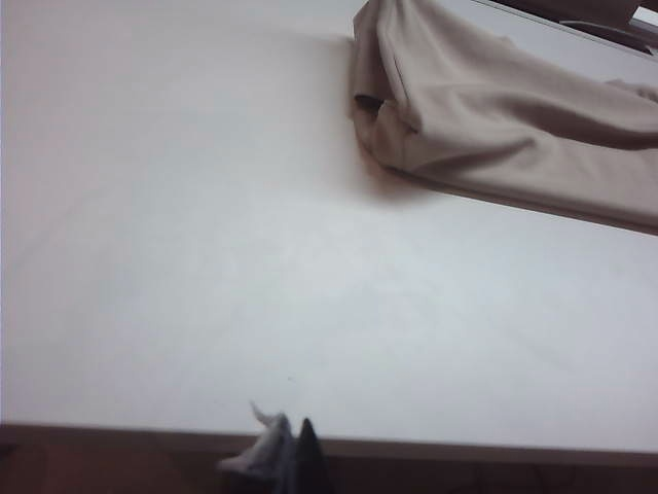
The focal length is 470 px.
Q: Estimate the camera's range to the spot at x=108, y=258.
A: 22.5 centimetres
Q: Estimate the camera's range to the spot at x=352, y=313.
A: 24.7 centimetres
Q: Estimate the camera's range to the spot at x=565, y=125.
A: 42.1 centimetres
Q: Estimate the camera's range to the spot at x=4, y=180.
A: 23.5 centimetres
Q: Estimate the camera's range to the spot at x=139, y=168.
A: 26.5 centimetres
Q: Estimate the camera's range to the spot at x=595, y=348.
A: 28.2 centimetres
